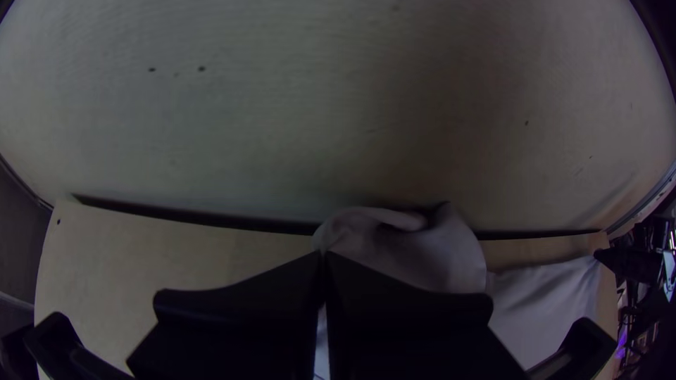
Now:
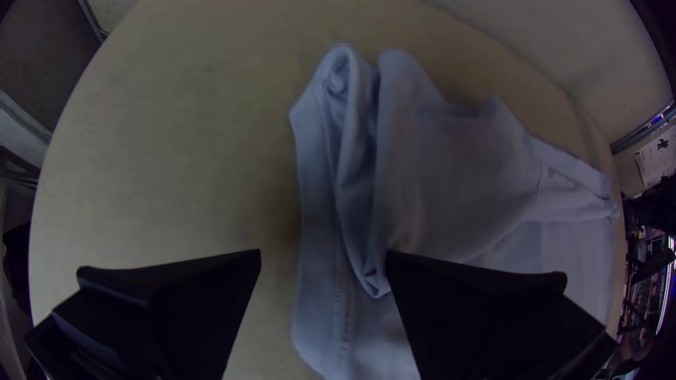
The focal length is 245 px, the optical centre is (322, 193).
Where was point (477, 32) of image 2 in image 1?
[477, 241]
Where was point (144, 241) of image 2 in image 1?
out of view
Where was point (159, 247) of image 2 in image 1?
out of view
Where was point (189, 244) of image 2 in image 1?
out of view
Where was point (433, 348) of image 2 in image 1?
on the gripper
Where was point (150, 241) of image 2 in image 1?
out of view
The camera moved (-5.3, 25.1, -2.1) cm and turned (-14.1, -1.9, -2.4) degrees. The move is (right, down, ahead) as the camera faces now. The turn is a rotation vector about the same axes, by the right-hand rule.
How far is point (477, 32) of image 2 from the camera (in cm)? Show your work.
Match in image 1: (477, 241)
Lens distortion: too large to triangulate
Estimated depth: about 25.4 cm
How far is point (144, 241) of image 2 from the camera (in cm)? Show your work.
Match in image 1: out of view, so can't triangulate
Estimated depth: about 12.0 cm
